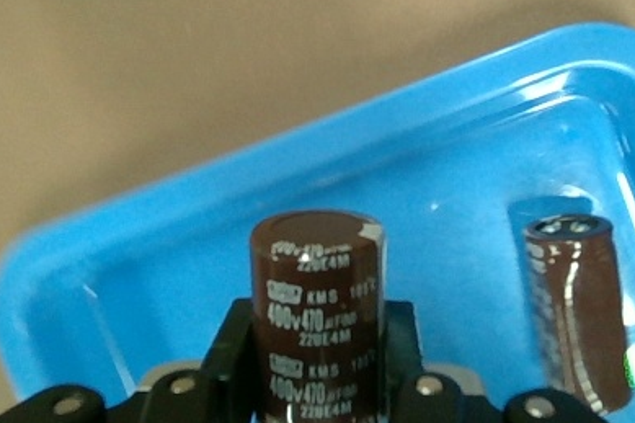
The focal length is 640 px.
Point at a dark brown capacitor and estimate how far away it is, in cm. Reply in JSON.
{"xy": [317, 284], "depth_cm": 12.7}
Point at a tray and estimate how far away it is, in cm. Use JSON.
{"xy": [586, 120], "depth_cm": 22.5}
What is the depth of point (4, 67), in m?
0.257
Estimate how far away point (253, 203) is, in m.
0.234
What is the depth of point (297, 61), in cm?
23.9
